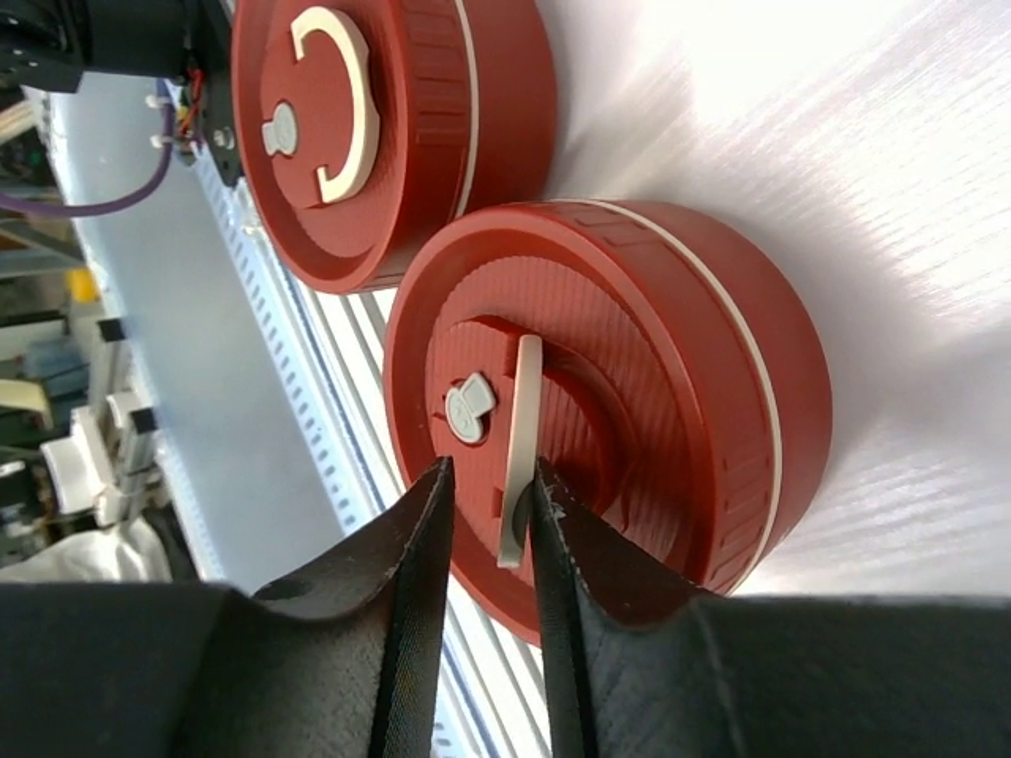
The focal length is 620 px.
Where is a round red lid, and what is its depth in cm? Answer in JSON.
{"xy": [686, 398], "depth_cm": 11.2}
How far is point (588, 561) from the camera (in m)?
0.09
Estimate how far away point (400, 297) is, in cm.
17.2
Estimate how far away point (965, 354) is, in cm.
13.3
